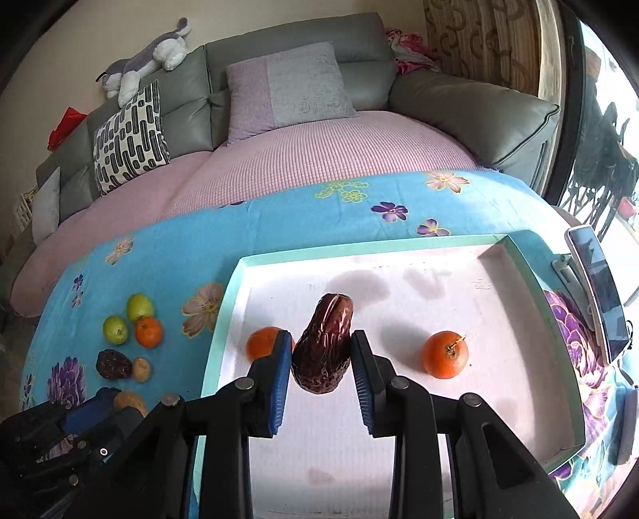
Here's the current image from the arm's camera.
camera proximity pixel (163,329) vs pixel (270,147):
Pixel (163,329).
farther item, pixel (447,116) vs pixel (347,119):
Pixel (347,119).
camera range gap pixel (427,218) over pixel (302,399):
4.5 inches.
